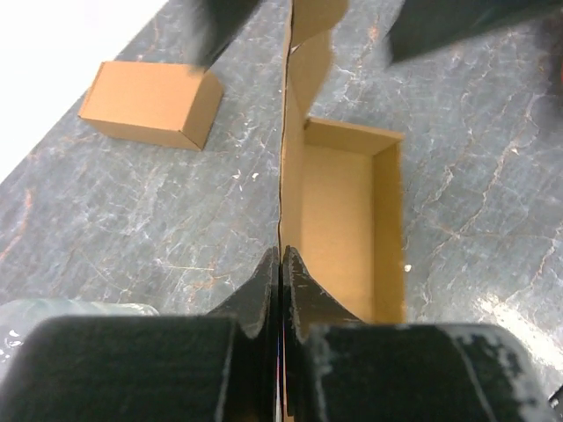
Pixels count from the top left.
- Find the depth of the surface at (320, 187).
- 13.2 inches
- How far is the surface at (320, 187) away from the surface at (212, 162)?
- 6.9 inches
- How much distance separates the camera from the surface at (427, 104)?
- 14.9 inches
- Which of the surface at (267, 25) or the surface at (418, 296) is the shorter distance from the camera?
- The surface at (418, 296)
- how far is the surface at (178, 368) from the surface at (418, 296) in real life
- 13.2 inches
